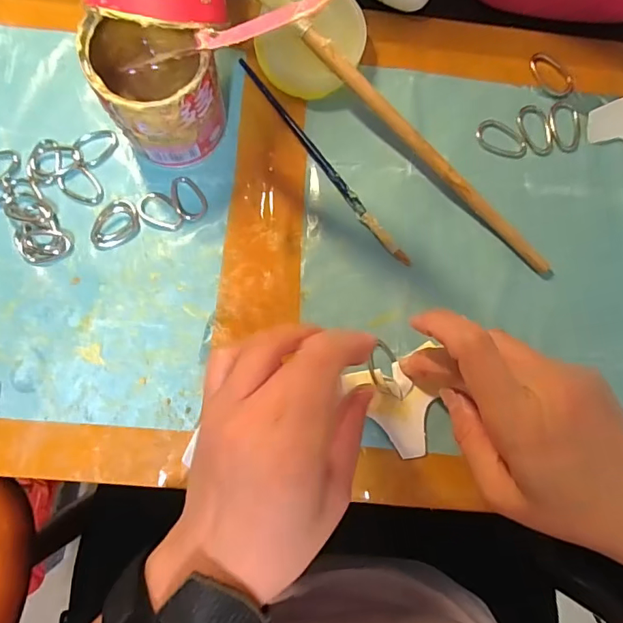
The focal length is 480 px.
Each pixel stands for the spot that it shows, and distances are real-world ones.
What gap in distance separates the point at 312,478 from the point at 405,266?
0.521 ft

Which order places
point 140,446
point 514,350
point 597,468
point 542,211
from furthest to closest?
1. point 542,211
2. point 140,446
3. point 514,350
4. point 597,468

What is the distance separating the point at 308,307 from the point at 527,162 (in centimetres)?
17.6

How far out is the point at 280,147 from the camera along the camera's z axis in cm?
30.4

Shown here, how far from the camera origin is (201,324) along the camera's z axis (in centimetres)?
29.0

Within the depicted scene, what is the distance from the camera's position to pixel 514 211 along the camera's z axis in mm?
310

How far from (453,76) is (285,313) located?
19.4 cm

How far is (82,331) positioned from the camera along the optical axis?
28.3cm

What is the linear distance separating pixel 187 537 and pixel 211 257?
0.156 metres

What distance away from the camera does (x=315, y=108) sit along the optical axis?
1.018 ft

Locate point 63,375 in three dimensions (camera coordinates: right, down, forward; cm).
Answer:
(-14.7, 3.8, 28.1)

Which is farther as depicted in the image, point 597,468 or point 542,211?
point 542,211

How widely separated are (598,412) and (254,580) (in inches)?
6.72

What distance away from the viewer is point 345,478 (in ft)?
0.736

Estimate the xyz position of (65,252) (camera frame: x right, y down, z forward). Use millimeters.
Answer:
(-149, -36, 289)

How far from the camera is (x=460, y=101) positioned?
0.316 m

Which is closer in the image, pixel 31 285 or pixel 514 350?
pixel 514 350

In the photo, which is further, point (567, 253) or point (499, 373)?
point (567, 253)

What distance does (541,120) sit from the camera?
1.047 ft

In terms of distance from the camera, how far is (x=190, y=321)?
11.40 inches

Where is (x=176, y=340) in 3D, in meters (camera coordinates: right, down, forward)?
(-0.082, 0.018, 0.289)

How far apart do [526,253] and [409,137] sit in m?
0.103

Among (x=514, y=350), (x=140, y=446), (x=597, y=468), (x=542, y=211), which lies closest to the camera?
(x=597, y=468)
